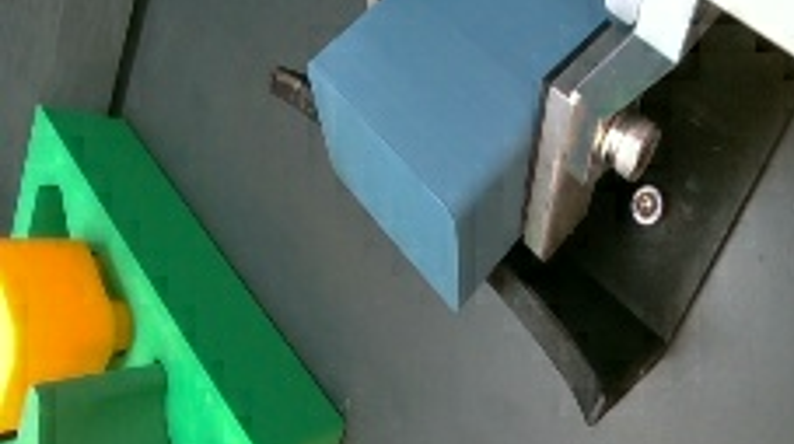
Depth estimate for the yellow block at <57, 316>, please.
That's 23.0 cm.

